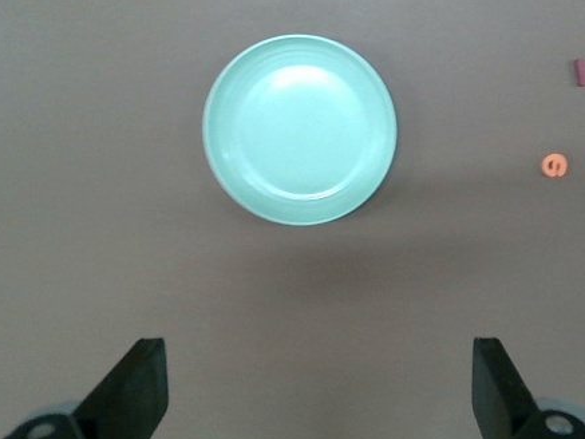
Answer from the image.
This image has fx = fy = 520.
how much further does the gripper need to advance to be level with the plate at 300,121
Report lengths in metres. 0.398
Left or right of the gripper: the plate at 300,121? left
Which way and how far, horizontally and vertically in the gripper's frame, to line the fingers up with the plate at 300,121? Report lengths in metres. left: 0.047 and up: 0.062
